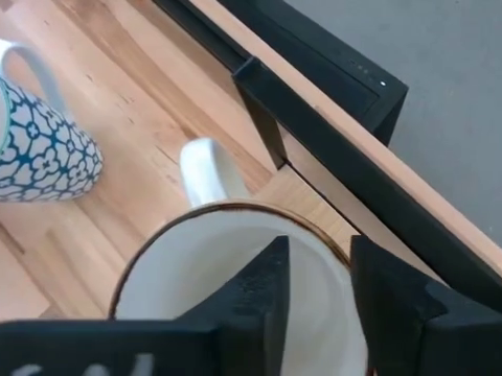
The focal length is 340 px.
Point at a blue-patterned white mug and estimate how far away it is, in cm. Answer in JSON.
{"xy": [29, 156], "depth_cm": 21.7}
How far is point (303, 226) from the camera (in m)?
0.107
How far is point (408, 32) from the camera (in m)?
1.232
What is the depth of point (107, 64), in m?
0.324
